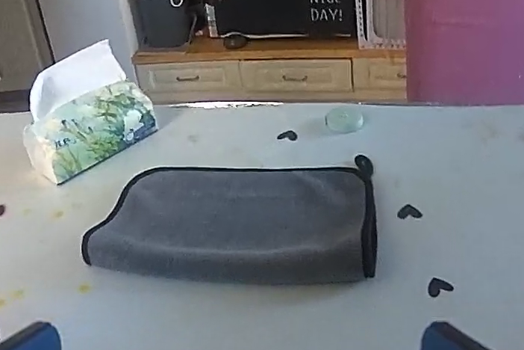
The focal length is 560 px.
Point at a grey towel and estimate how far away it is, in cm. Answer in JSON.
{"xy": [178, 222], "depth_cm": 60.7}
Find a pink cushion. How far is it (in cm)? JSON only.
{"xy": [504, 26], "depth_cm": 175.2}
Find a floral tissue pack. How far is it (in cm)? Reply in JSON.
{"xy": [86, 107], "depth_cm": 73.4}
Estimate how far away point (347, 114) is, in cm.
77.2
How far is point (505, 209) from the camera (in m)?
0.568
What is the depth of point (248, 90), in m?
2.424
